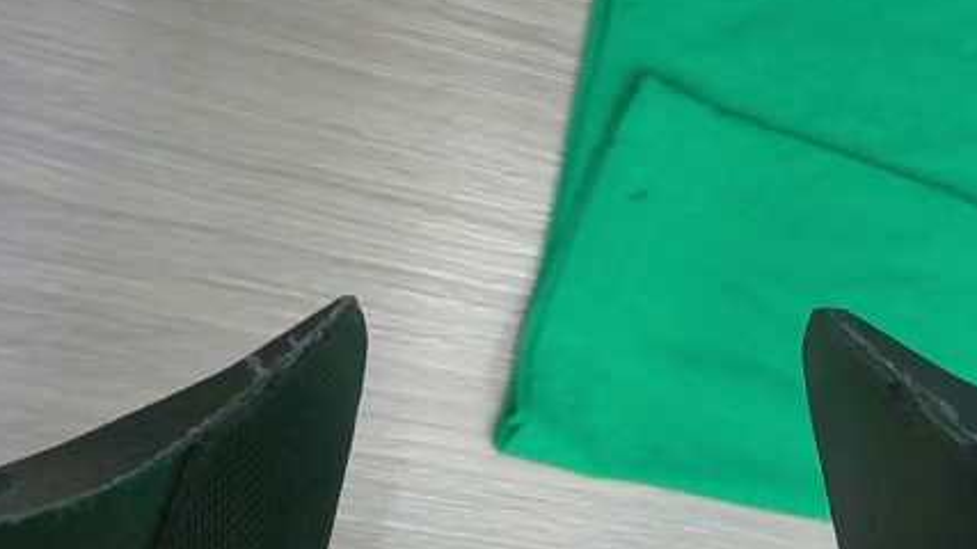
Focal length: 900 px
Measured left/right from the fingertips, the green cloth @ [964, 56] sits 5.3 inches right.
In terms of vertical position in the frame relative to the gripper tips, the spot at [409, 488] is further down.
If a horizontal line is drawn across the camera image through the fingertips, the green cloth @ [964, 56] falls above it.
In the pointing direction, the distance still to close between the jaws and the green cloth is 6.8 inches.
